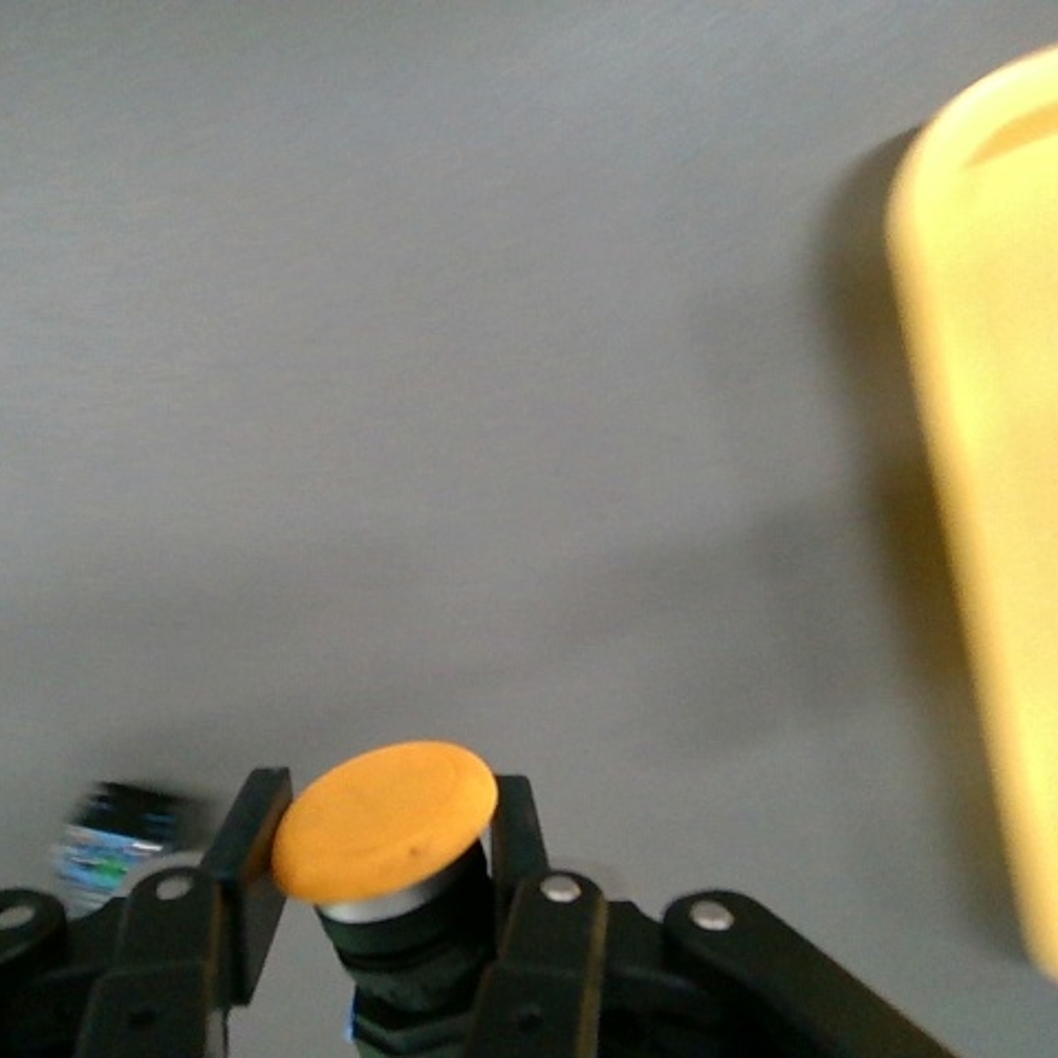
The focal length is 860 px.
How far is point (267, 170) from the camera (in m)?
0.27
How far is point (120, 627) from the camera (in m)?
0.31
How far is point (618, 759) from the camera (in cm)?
32.8
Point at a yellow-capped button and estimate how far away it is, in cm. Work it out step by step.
Location: (384, 821)
Endpoints: (274, 877), (489, 769)
Size in the image = sqrt((489 - 274)**2 + (877 - 769)**2) = 241 px
Actual size ~ 3.8 cm
Depth = focal length * actual size / size in the image = 860 * 3.8 / 241 = 13.6 cm
